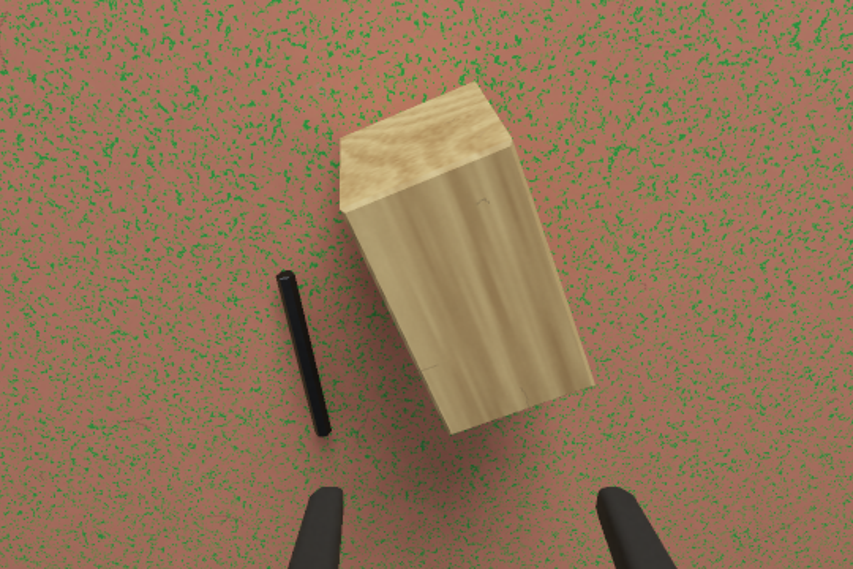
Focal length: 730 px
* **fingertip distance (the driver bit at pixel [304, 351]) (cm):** 10.9
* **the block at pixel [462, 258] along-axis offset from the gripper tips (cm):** 5.6
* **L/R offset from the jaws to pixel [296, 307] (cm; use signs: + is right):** -3.5
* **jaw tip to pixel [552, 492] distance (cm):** 15.1
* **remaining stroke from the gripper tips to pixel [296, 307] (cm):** 9.6
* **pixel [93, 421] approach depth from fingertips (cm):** 9.9
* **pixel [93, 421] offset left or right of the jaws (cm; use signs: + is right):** -9.7
